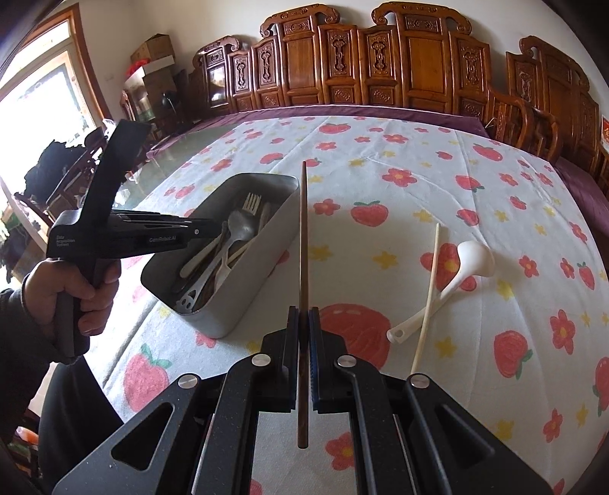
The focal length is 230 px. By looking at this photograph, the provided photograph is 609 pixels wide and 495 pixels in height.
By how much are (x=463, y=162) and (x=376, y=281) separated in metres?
0.335

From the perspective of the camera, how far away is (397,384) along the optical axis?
0.234ft

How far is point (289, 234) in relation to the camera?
275 millimetres

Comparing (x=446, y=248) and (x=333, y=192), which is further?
(x=333, y=192)

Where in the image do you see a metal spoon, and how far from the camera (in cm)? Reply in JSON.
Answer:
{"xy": [240, 224], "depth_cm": 30.9}

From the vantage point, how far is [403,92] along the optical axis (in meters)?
0.898

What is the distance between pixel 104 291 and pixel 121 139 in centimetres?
12.6

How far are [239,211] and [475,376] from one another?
1.122ft

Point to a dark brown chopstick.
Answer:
(302, 236)

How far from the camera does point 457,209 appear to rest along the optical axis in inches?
10.76

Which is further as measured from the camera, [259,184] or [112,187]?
[259,184]

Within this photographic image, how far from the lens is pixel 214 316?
0.192m

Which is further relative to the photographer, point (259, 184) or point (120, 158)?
point (259, 184)

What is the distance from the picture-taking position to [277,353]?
0.088m

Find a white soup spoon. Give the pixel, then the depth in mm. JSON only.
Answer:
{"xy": [468, 262], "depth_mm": 196}

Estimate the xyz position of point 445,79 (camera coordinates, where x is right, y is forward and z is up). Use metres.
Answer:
(0.697, 0.738, 0.872)

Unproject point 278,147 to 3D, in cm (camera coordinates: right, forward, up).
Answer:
(-5.6, 49.3, 24.9)

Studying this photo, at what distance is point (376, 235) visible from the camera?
26.8 cm

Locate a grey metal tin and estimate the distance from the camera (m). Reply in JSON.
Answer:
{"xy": [266, 244], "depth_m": 0.239}

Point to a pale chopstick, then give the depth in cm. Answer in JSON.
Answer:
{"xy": [431, 290], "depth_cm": 20.6}

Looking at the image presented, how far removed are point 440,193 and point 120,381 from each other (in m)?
0.509

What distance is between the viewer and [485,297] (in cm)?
18.7
